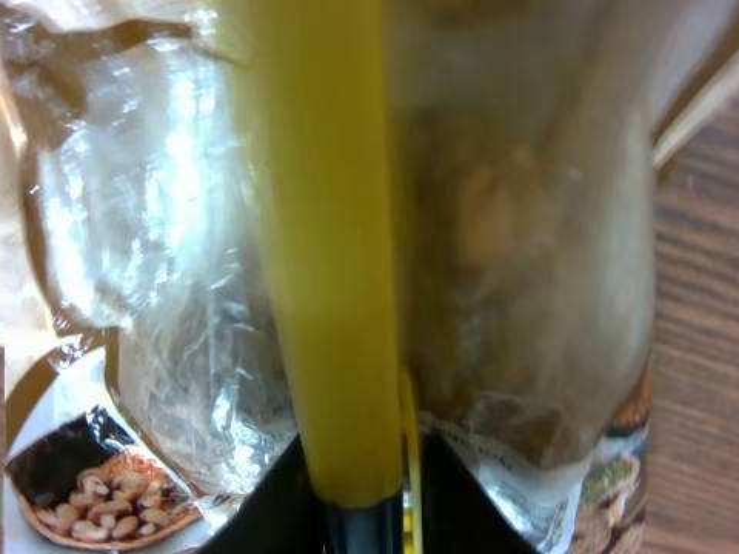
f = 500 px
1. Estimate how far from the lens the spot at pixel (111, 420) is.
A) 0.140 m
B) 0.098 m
B
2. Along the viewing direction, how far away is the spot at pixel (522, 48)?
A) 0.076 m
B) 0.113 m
A
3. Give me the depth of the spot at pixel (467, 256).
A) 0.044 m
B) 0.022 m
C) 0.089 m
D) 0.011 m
C
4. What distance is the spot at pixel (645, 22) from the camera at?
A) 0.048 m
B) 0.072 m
B
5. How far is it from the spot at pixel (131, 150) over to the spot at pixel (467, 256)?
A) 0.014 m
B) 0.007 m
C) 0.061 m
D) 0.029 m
C
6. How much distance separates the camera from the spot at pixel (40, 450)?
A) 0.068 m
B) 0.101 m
B
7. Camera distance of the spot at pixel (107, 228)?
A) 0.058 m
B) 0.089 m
B
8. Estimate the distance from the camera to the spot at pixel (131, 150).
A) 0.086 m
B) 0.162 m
A
